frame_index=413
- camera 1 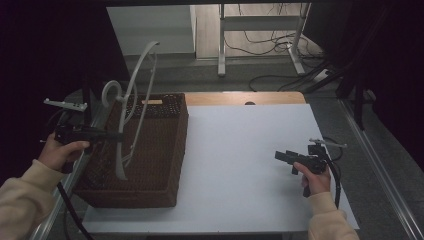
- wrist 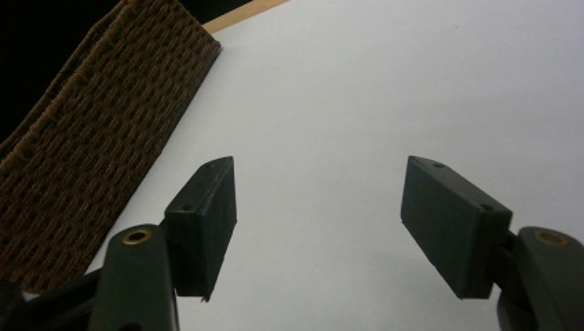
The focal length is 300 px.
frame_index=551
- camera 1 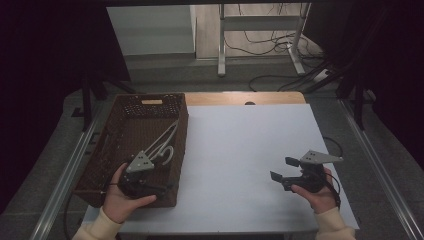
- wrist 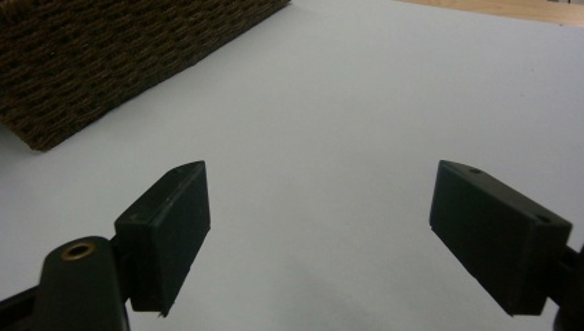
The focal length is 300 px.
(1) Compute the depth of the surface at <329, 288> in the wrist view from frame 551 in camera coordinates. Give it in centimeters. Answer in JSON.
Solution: {"answer_cm": 17.3}
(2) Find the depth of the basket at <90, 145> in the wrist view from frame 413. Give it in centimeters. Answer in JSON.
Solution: {"answer_cm": 32.6}
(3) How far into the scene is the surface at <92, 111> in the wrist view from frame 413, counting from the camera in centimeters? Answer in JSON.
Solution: {"answer_cm": 32.6}
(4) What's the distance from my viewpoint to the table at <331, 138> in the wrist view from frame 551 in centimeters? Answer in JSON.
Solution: {"answer_cm": 24.9}
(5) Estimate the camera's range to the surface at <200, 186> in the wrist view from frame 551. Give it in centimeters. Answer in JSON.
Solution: {"answer_cm": 9.4}
